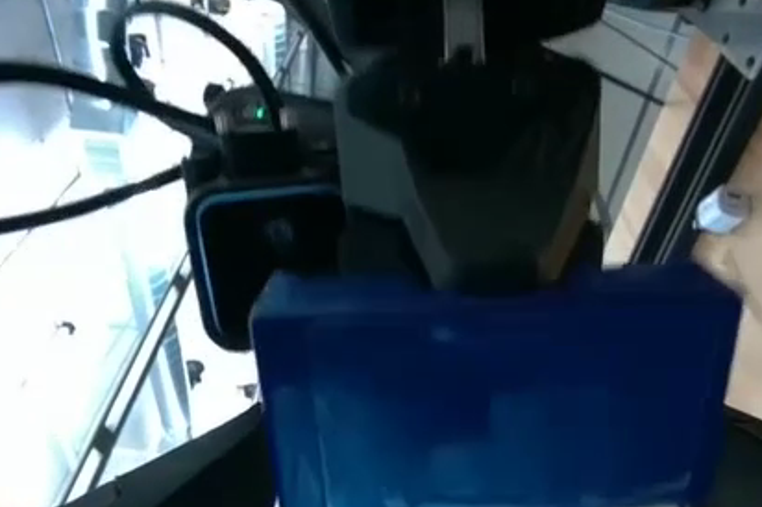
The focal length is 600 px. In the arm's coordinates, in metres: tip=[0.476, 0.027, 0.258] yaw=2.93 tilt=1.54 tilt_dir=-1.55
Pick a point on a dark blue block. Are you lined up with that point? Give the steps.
Dark blue block: at (528, 406)
Going straight down, the gripper lands: right of the picture
Error right in the picture ≈ 0.024 m, after correcting for the viewing angle (in raw pixels, the point is left of the landing spot)
Error up in the picture ≈ -0.021 m
Picture right, in the arm's axes = (cos(yaw), sin(yaw)) = (cos(2.93), sin(2.93)) = (-0.978, 0.210)
Picture up, in the arm's axes = (-sin(yaw), cos(yaw)) = (-0.210, -0.978)
Move = error right * picture right + error up * picture up = 0.024 * (-0.978, 0.210) + (-0.021) * (-0.210, -0.978) = (-0.019, 0.026) m
Goal = tip + move = (0.476, 0.027) + (-0.019, 0.026) = (0.457, 0.053) m
Length of the move = sqrt((-0.019)^2 + 0.026^2) = 0.032 m
Lined up (within 0.02 m)? 0.032 >= 0.02, so no
